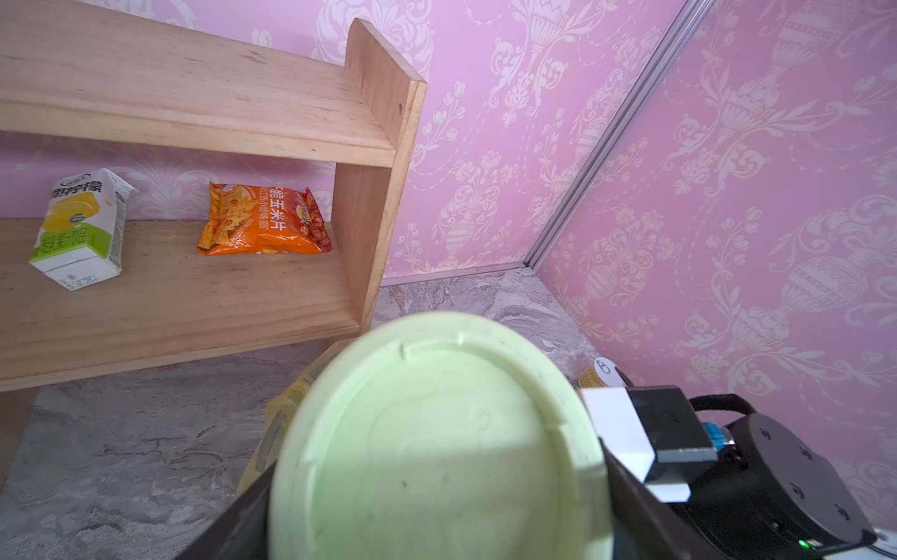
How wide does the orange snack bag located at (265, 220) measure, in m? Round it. 0.09 m.
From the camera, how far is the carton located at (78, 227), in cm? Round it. 30 cm.
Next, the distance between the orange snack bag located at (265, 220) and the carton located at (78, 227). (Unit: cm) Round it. 16 cm.
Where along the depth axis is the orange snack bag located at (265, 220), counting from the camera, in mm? 397 mm.
